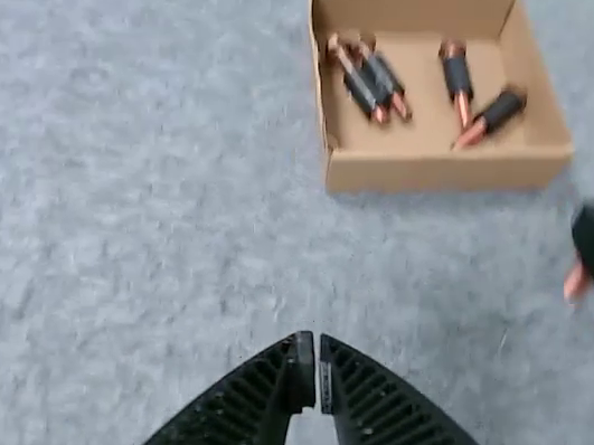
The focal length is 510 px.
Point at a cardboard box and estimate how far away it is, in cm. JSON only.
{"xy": [399, 157], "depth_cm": 29.4}
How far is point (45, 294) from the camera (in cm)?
29.1
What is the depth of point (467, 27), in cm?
38.2
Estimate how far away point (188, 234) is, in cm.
31.0
